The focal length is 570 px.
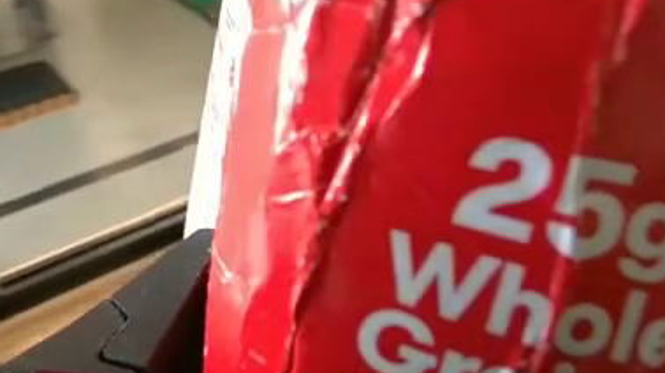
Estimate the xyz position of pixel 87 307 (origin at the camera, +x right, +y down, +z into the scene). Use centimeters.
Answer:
(-17.2, 8.4, 38.7)

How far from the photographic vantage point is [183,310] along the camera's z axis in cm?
7.2

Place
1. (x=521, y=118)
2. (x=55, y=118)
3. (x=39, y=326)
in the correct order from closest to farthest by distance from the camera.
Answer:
(x=521, y=118)
(x=39, y=326)
(x=55, y=118)

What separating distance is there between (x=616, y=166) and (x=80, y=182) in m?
2.054

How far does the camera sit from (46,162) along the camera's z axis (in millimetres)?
1961

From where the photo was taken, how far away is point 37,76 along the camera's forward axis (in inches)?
96.67

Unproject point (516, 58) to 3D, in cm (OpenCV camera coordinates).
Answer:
(1.5, -1.1, 4.9)

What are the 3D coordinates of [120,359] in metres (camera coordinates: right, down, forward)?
(-0.022, 0.018, 0.058)

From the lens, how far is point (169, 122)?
7.267ft

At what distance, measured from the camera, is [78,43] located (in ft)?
8.956

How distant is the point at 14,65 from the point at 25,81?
0.623 ft

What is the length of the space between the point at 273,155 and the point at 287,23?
0.042ft

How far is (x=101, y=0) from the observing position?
3.054 meters

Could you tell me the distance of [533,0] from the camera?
0.048 meters

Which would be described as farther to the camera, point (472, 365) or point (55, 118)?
point (55, 118)

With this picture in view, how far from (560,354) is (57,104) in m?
2.553

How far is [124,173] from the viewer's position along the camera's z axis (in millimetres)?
1945

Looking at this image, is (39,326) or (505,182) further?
(39,326)

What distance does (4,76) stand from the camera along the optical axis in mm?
2440

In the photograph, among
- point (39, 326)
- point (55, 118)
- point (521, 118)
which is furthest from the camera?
point (55, 118)

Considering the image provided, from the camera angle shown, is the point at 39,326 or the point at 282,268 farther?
the point at 39,326

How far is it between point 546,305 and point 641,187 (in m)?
0.012
